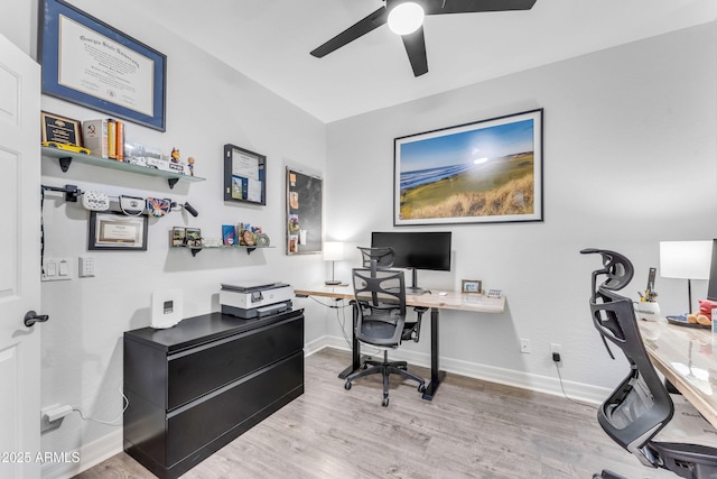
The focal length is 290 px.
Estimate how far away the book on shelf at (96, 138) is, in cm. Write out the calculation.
Opposite edges: (95, 119), (96, 156)
Real size ~ 20.3 cm
Size in pixels = sqrt((96 - 95)**2 + (156 - 119)**2) = 37 px
Depth = focal length * real size / size in pixels = 290 * 20.3 / 37 = 159.1 cm
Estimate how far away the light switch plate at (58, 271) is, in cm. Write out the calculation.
Opposite edges: (42, 269), (72, 269)
Real size ~ 15.2 cm
Size in pixels = 72 - 42 = 30 px
Depth = focal length * real size / size in pixels = 290 * 15.2 / 30 = 146.9 cm
